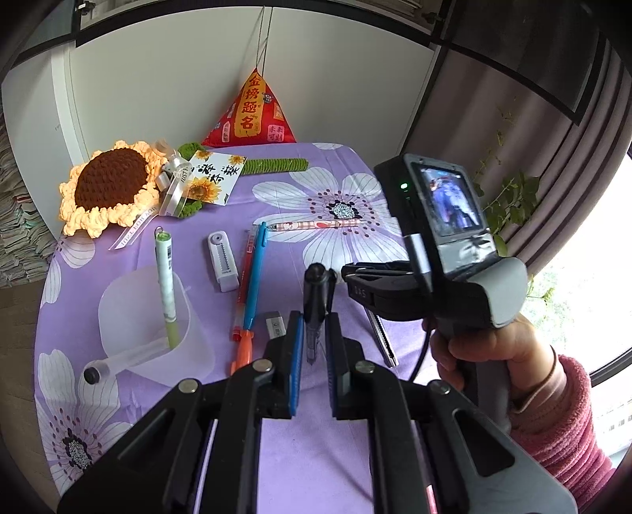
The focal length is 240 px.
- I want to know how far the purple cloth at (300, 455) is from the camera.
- Roughly 6.3 inches.
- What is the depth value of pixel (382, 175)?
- Roughly 5.8 inches.
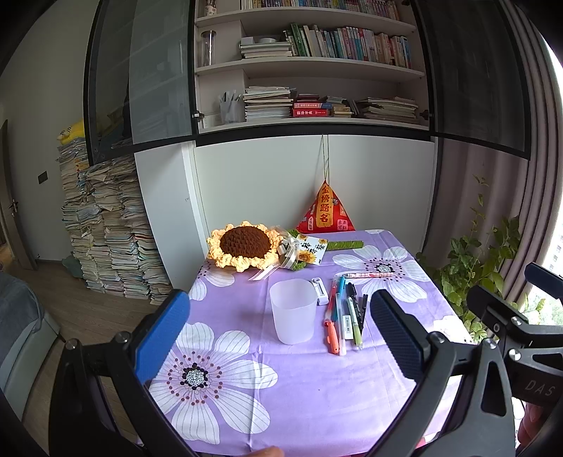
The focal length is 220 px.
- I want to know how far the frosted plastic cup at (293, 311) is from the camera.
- Roughly 11.7 inches.
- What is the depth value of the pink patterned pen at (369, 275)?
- Roughly 18.8 inches.
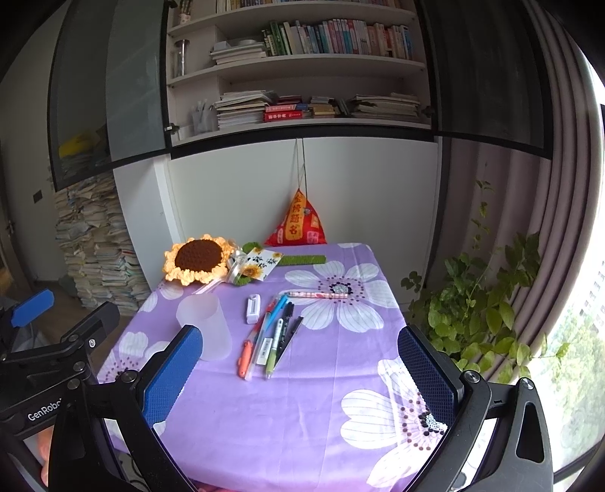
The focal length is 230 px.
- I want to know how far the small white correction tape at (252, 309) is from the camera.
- Roughly 17.4 inches.
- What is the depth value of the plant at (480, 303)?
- Roughly 19.8 inches.
